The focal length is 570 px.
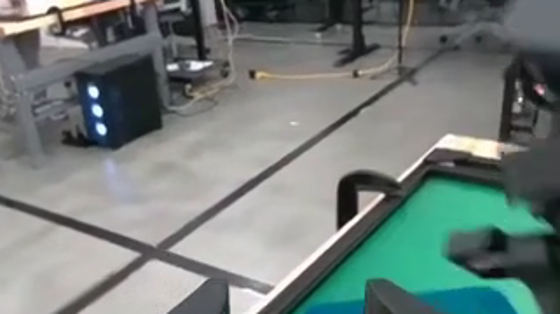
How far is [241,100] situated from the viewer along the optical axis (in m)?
3.940

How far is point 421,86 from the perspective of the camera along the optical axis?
390.4 cm

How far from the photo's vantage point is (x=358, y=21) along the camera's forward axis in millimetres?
4714

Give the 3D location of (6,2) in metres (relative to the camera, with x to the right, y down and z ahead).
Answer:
(-1.550, -0.869, 3.171)

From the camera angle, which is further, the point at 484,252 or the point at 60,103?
the point at 60,103

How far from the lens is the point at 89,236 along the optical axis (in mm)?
2385

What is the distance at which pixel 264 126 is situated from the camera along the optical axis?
11.305ft

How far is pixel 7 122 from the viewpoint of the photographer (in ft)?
10.721

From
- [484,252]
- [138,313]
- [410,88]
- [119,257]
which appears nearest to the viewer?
[484,252]

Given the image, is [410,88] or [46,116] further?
[410,88]

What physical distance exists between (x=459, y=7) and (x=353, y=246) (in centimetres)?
444.8

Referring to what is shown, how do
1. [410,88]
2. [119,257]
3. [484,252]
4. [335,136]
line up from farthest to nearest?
[410,88] > [335,136] > [119,257] > [484,252]

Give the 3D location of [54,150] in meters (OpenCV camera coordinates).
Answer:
(-1.356, -0.035, 3.333)

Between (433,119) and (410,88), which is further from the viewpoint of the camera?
(410,88)

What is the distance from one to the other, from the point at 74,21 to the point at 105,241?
4.849 ft

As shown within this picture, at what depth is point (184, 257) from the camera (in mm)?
2177

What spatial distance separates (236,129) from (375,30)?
2.291 metres

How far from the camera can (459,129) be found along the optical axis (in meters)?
3.157

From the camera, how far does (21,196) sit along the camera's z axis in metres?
2.780

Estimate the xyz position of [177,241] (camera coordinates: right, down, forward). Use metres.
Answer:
(-0.427, 0.351, 2.293)

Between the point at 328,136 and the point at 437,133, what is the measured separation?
0.581m

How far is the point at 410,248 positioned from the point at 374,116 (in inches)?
110.10

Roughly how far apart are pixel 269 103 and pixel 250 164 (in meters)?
0.953
